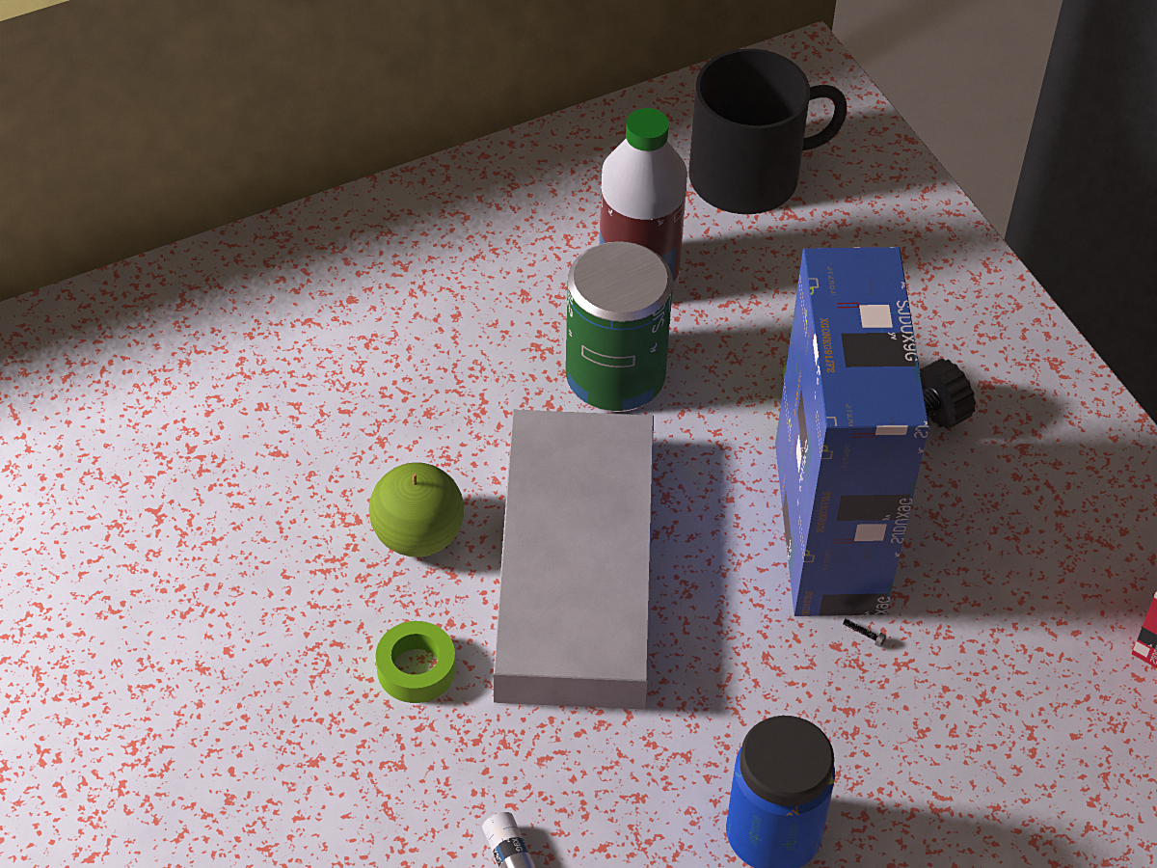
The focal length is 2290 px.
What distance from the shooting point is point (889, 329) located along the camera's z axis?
57.10 inches

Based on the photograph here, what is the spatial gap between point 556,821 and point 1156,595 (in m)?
0.417

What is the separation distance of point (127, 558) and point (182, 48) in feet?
1.192

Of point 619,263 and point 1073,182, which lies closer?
point 619,263

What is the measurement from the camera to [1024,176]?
89.22 inches

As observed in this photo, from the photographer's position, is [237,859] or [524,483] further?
[524,483]

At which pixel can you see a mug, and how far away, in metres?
(753, 153), 1.744 metres

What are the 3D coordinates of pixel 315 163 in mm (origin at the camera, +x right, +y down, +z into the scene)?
(-204, -210, 1777)

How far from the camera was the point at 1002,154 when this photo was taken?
3.155 meters

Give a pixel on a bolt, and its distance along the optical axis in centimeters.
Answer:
(866, 632), 155.5 centimeters

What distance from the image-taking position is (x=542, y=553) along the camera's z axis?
1552mm

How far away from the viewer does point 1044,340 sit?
172.4 cm

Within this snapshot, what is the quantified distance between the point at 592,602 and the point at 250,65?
1.561ft

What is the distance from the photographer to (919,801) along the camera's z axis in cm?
148.3

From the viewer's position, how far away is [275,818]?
57.76 inches

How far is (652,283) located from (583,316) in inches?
2.11

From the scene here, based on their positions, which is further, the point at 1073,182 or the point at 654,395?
the point at 1073,182

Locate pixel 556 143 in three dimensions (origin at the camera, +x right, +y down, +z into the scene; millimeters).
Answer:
(-17, -233, 1841)

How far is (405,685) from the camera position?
1507 mm
